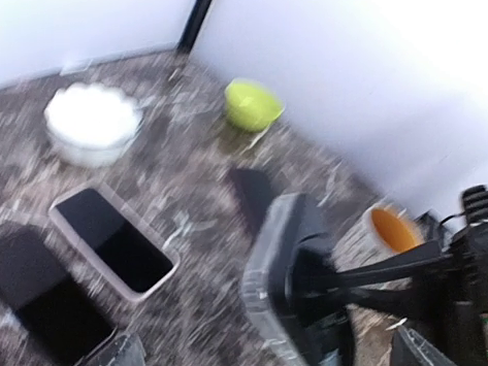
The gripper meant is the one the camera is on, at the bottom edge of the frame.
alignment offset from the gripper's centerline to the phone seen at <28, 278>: 8.9 in to the left and 4.9 in down
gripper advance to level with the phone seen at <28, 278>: 5.8 in
